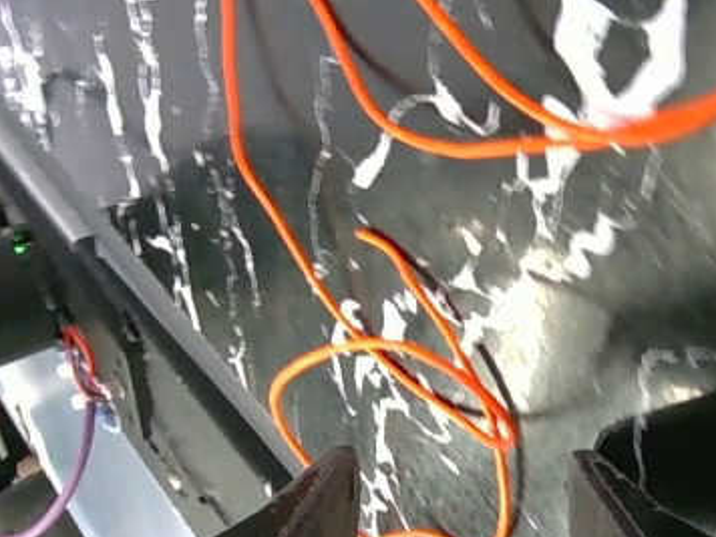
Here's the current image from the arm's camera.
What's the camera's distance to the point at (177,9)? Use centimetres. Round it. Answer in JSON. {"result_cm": 22}
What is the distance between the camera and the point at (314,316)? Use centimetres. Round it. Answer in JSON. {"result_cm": 22}
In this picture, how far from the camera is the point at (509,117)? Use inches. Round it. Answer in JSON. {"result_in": 5}
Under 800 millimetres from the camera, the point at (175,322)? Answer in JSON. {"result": true}
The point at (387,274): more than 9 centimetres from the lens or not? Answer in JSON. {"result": true}
